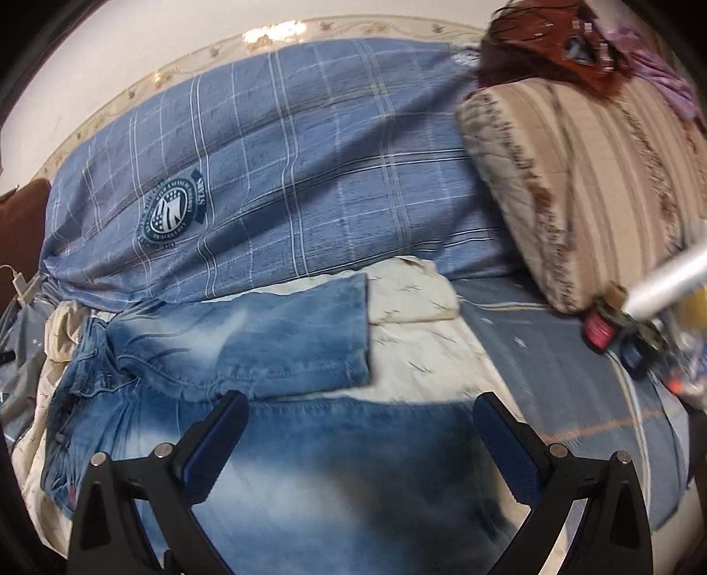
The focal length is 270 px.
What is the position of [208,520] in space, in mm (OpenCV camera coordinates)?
(-120, 168, 143)

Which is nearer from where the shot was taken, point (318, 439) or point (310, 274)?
point (318, 439)

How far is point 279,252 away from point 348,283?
0.426ft

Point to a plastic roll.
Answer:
[654, 288]

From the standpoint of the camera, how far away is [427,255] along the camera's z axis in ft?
1.37

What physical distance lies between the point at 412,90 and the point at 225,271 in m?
0.42

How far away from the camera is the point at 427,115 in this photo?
13.50 inches

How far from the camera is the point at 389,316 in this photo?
31.1cm

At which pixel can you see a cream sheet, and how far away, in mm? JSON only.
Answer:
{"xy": [416, 310], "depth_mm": 315}

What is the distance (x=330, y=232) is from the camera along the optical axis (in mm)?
389

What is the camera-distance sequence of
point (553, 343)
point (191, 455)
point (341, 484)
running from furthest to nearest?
1. point (553, 343)
2. point (341, 484)
3. point (191, 455)

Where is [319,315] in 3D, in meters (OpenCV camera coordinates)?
(-0.044, 0.004, 0.309)

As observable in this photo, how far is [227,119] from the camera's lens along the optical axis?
1.091 ft

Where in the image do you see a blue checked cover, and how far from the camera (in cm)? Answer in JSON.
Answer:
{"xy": [287, 177], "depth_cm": 35.7}

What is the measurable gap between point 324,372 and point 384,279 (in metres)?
0.16

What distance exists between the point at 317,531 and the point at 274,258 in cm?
35.8

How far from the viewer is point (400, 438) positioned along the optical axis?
19.3 cm

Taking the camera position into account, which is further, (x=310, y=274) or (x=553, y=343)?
(x=310, y=274)

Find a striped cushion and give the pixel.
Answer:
(588,186)

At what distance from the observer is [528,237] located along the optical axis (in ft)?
0.91

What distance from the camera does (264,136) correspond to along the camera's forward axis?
35.2 centimetres
